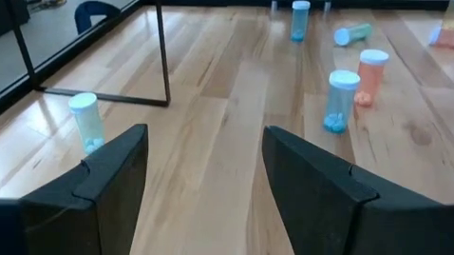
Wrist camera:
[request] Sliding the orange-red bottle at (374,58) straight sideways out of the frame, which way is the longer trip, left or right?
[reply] left
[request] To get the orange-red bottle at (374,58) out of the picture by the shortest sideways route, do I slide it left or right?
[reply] right
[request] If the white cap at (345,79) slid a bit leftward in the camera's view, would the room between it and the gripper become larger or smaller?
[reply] smaller
